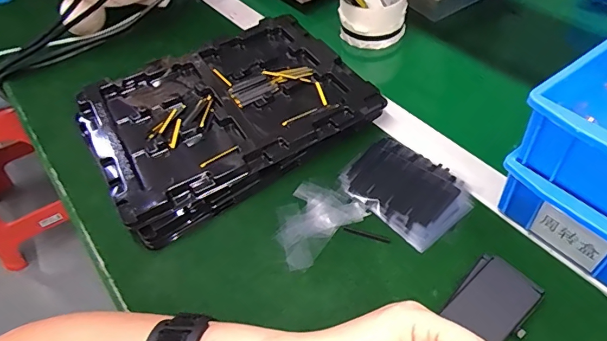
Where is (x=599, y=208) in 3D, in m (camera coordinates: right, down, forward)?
(0.204, 0.027, 0.293)

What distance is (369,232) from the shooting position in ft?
1.237

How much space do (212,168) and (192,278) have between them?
100mm

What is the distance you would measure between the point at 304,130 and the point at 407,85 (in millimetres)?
288

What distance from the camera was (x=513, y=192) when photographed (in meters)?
0.344

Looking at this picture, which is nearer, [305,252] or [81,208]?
[305,252]

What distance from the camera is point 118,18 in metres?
0.606

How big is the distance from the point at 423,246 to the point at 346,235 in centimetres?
6.6

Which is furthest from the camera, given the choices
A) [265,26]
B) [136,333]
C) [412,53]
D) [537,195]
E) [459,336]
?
[412,53]

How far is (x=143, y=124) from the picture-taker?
18.33 inches

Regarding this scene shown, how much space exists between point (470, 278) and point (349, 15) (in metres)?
0.352

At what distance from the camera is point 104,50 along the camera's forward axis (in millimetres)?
583

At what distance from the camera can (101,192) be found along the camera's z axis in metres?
0.419

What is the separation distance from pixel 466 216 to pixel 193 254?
0.791ft

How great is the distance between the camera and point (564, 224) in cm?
32.5

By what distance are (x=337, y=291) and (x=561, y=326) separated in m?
0.164

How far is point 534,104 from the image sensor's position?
0.954 ft

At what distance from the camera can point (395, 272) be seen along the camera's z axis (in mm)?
350

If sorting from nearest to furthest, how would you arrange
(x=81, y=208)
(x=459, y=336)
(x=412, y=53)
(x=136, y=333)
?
(x=459, y=336), (x=136, y=333), (x=81, y=208), (x=412, y=53)

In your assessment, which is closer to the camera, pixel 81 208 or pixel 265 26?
pixel 81 208

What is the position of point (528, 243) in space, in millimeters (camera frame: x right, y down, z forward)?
(188, 61, 356)

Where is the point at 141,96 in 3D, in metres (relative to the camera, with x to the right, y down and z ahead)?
(-0.183, -0.084, 0.502)

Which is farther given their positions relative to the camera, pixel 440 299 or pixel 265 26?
pixel 265 26
